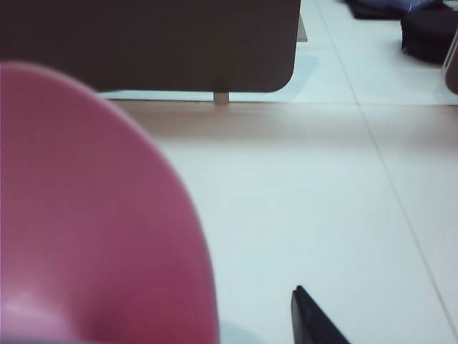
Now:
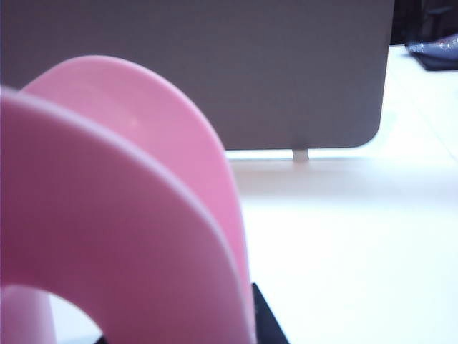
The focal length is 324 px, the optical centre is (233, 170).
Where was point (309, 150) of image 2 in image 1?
[230, 94]
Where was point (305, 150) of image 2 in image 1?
[226, 93]
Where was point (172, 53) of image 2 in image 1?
out of view
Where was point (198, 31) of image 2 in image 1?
out of view
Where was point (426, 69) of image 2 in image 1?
[355, 17]
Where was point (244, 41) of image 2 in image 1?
out of view
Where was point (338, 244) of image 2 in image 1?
[243, 181]
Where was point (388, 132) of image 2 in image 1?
[307, 78]
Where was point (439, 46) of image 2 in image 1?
out of view
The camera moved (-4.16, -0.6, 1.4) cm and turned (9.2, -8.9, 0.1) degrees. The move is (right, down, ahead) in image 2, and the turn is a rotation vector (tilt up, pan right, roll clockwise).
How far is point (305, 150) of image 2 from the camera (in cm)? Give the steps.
In image 1: (226, 93)
Lens distortion: small
With the camera's turn undone = (226, 93) rotated by (-9.2, 8.9, -0.1) degrees = (276, 146)
Parallax in x = 276 - 305 = -29 px
Pixels from centre = 276 - 233 = 43 px
Depth = (focal length * move right - pixels from centre * move ahead) / parallax = (324 * (-4.16) - 43 * 1.4) / (-29) = (-1347.84 - 60.2) / (-29) = -1408.04 / (-29) = 48.6 cm
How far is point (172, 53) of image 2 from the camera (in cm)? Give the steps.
In image 1: out of view, so can't triangulate
Depth: about 43.7 cm
